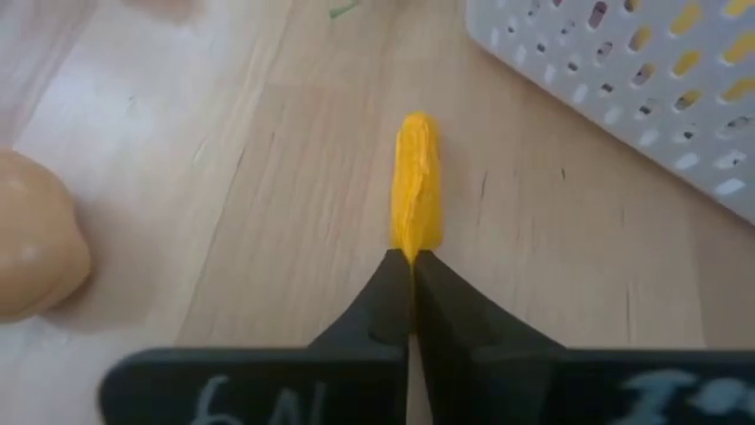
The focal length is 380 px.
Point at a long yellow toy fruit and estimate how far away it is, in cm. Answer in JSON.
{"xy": [415, 193], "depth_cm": 11.0}
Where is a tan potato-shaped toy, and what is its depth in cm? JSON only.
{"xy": [43, 246], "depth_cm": 9.9}
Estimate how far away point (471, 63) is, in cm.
13.1
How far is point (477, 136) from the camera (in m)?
0.12
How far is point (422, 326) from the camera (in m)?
0.09
